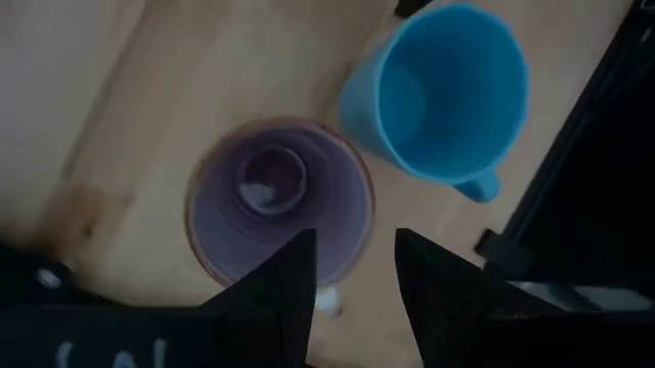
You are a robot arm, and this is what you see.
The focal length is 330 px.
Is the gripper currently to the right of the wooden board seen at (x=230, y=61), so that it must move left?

yes

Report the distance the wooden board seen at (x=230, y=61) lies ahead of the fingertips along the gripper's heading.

148 millimeters

